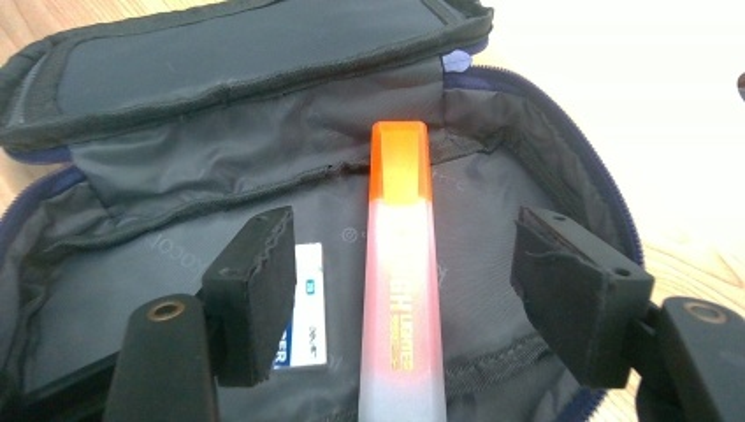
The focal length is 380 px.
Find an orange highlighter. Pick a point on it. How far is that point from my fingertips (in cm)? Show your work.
Where the fingertips would meet: pixel (402, 232), depth ≈ 11.2 cm
Orange highlighter: pixel (401, 291), depth ≈ 12.4 cm
Forward = object depth − fingertip depth = 12.4 − 11.2 = 1.2 cm
Right of the fingertips ≈ 0.1 cm
Down from the fingertips ≈ 2.0 cm
Total distance = √(forward² + right² + down²) = √(1.2² + 0.1² + 2.0²) = 2.3 cm
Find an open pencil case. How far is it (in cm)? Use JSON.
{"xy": [262, 113], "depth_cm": 15.9}
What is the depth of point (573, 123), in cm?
14.1
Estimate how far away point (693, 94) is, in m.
0.22
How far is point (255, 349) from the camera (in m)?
0.07
